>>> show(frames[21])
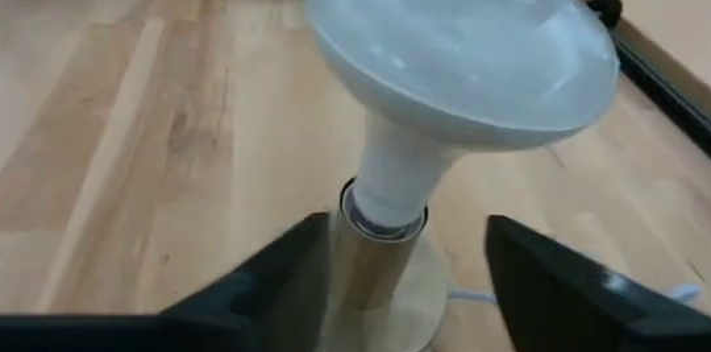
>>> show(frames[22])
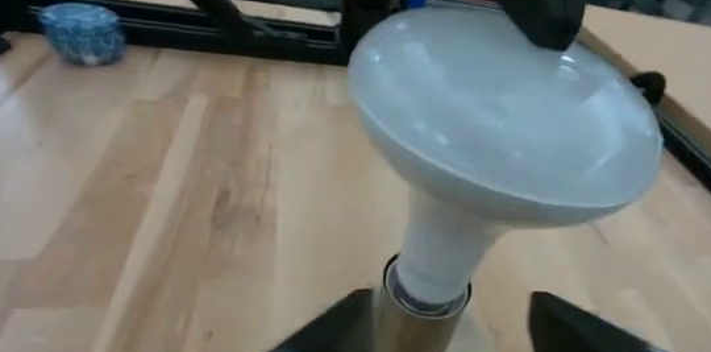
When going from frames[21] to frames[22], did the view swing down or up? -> up
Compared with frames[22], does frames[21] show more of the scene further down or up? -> down
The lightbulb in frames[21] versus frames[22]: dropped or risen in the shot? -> risen
